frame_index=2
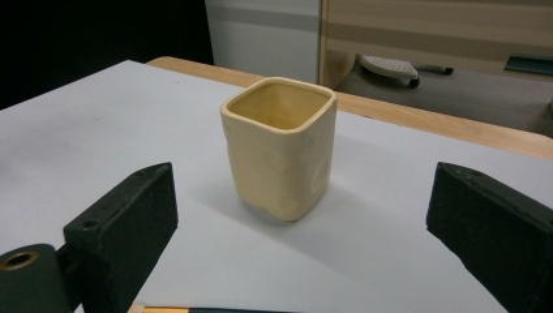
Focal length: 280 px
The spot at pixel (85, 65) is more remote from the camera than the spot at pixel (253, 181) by 0.872 m.
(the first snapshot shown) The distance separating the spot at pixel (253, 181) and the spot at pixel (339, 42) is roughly 1.339 m.
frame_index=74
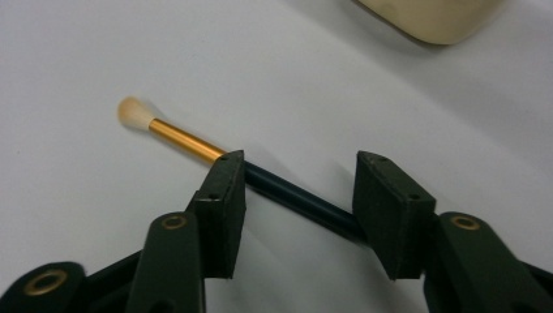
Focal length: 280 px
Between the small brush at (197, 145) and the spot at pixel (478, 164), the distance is 0.112 m.
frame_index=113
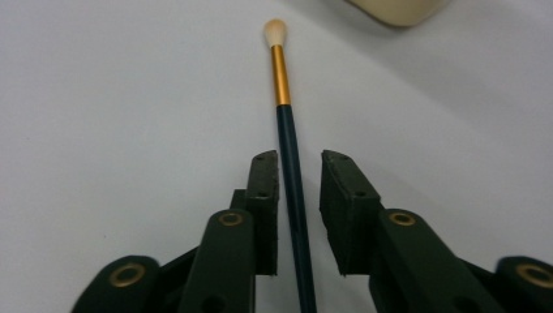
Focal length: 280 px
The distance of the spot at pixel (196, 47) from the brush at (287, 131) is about 0.068 m.
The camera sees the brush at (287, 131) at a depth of 0.128 m.
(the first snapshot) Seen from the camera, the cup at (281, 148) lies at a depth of 0.208 m.
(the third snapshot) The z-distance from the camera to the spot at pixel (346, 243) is 0.076 m.
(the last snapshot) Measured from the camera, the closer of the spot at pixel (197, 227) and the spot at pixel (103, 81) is the spot at pixel (197, 227).
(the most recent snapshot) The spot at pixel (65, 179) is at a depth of 0.120 m.
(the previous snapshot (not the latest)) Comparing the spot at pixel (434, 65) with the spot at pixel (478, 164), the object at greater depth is the spot at pixel (434, 65).
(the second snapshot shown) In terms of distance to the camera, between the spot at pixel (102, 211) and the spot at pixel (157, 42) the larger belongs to the spot at pixel (157, 42).
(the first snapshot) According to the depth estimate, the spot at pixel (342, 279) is 0.226 m from the camera.
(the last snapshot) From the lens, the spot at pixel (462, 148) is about 0.130 m away.
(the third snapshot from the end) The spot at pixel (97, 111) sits 0.465 m from the camera.
